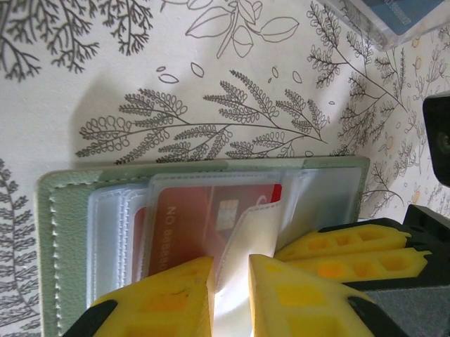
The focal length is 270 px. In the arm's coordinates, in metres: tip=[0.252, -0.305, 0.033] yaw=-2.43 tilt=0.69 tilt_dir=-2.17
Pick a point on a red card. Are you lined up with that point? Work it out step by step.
Red card: at (204, 214)
Going straight down, the gripper lands at: (222, 261)
Error right in the image ≈ -0.006 m
Error up in the image ≈ 0.021 m
Image right, in the arm's axes = (cos(yaw), sin(yaw)) = (cos(-2.43), sin(-2.43)) = (-0.757, -0.653)
Image up, in the arm's axes = (-sin(yaw), cos(yaw)) = (0.653, -0.757)
Move = error right · image right + error up · image up = -0.006 · (-0.757, -0.653) + 0.021 · (0.653, -0.757) = (0.018, -0.012) m
Target = tip + move = (0.252, -0.305) + (0.018, -0.012) = (0.270, -0.317) m
Distance to move = √(0.018² + (-0.012)²) = 0.022 m
Lined up (within 0.02 m)? 0.022 ≥ 0.02, so no
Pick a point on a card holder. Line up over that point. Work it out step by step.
Card holder: at (63, 225)
Going straight down, the gripper lands at: (222, 261)
Error right in the image ≈ -0.044 m
Error up in the image ≈ 0.025 m
Image right, in the arm's axes = (cos(yaw), sin(yaw)) = (cos(-2.43), sin(-2.43)) = (-0.757, -0.653)
Image up, in the arm's axes = (-sin(yaw), cos(yaw)) = (0.653, -0.757)
Move = error right · image right + error up · image up = -0.044 · (-0.757, -0.653) + 0.025 · (0.653, -0.757) = (0.050, 0.010) m
Target = tip + move = (0.252, -0.305) + (0.050, 0.010) = (0.302, -0.295) m
Distance to move = √(0.050² + 0.010²) = 0.051 m
Lined up before the move (within 0.02 m)? 0.051 ≥ 0.02, so no
